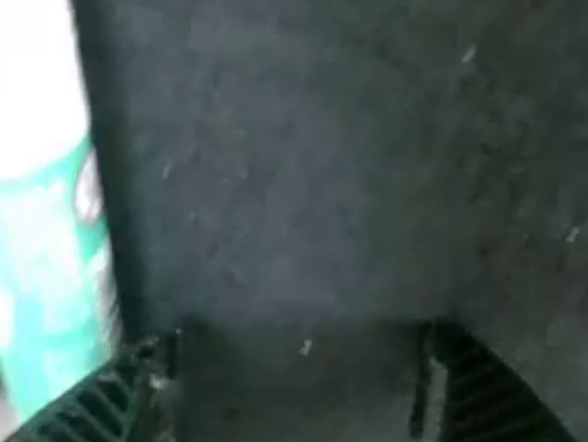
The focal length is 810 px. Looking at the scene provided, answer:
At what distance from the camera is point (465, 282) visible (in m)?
0.12

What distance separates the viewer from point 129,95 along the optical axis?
0.10m

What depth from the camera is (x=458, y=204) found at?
4.25 inches

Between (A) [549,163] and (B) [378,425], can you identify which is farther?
(B) [378,425]

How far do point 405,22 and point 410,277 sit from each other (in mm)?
37

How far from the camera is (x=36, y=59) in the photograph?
3.51 inches

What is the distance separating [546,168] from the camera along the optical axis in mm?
103

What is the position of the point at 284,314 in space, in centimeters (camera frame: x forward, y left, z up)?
(12.3, 0.1, -1.4)

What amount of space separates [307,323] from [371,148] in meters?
0.03

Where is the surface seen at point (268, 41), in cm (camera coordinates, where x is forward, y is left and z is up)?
(9.8, 0.3, 2.1)

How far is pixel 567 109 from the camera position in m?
0.10

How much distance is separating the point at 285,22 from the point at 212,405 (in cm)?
7.0

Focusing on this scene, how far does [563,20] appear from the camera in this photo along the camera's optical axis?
93mm

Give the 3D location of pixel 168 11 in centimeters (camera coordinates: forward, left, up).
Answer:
(9.7, 1.5, 2.5)

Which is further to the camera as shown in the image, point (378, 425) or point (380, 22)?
point (378, 425)

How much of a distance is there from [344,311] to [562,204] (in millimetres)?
34

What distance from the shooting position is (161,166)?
4.33 inches

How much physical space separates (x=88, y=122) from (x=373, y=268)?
0.146 ft

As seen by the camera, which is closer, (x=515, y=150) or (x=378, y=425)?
(x=515, y=150)

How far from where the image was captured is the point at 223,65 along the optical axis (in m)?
0.10
